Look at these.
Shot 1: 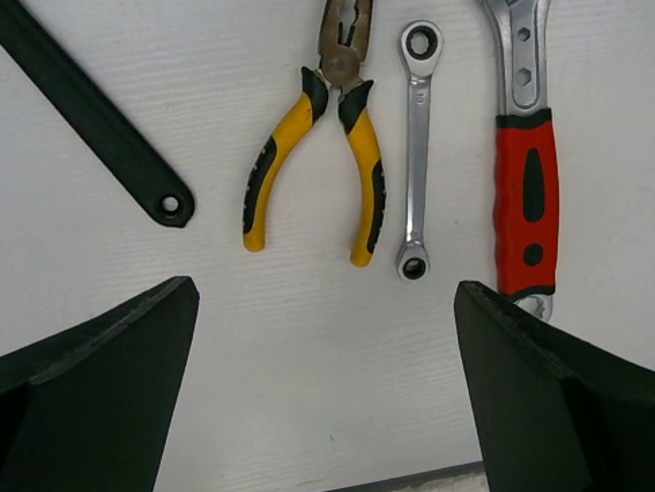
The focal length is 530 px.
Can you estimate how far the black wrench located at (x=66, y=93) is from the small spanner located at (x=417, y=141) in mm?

170

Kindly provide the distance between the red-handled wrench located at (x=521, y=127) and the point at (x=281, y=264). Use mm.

145

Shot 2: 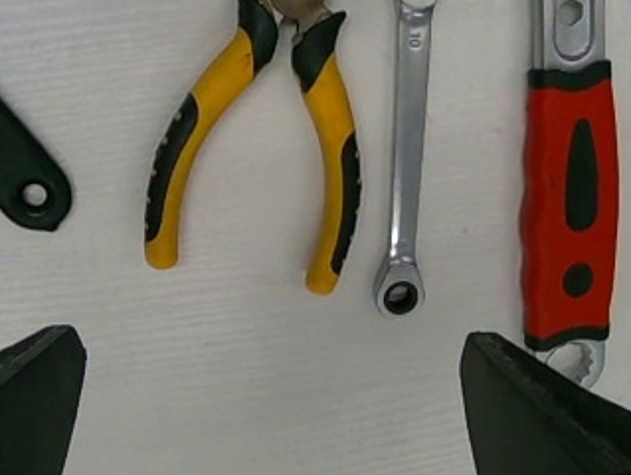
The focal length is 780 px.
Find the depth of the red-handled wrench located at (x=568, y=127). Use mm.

270

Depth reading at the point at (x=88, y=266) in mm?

269

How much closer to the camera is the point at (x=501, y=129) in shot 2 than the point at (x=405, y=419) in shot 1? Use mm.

54

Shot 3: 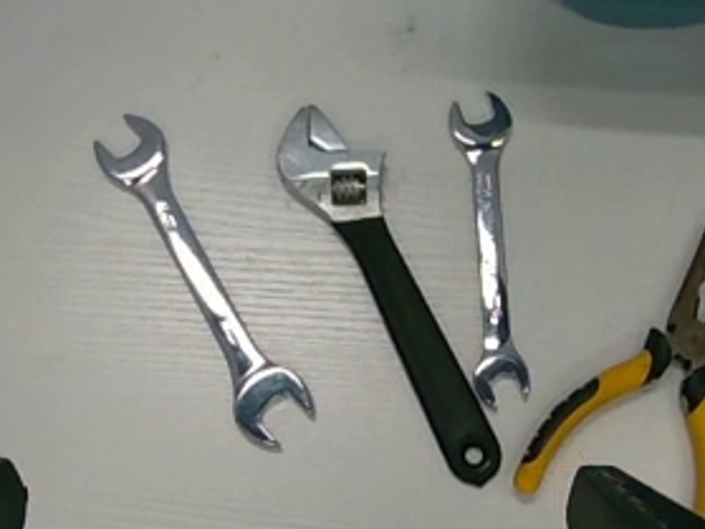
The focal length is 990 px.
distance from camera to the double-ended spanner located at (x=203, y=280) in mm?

456

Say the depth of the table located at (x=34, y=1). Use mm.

499

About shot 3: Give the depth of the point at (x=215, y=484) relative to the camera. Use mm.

429

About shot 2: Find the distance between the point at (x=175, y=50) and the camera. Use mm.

253

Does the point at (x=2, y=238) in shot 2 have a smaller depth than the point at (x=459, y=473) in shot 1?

Yes

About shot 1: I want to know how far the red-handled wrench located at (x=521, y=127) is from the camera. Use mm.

265

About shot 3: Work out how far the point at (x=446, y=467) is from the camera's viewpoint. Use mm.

432

